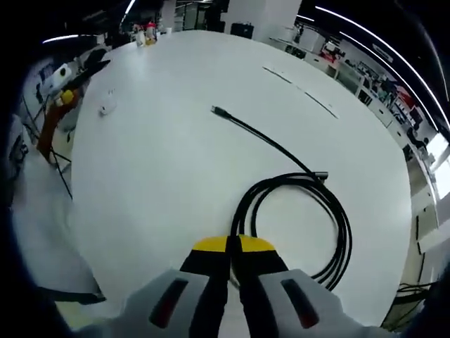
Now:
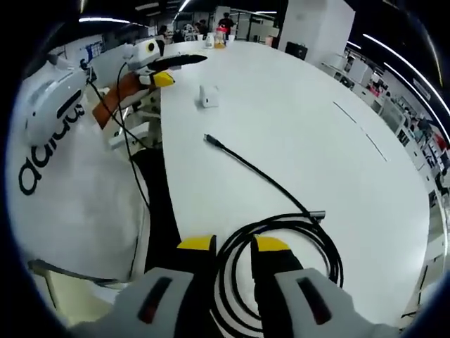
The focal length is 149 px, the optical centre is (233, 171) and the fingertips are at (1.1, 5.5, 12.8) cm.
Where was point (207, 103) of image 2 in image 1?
[104, 110]
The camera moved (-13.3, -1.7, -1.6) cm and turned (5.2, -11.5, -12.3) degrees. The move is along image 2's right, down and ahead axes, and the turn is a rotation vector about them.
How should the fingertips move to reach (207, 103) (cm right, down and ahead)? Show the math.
Match in image 1: (104, 110)
Lens distortion: too large to triangulate
Depth by eye ≈ 27.2 cm
Right of the camera ≈ -5.2 cm
Down from the camera ≈ -13.5 cm
Offset = (right, down, depth) - fingertips = (-5.2, -13.5, 27.2) - (1.1, 5.5, 12.8) = (-6.3, -19.0, 14.4) cm
Would closing now pinch that exact spot? no
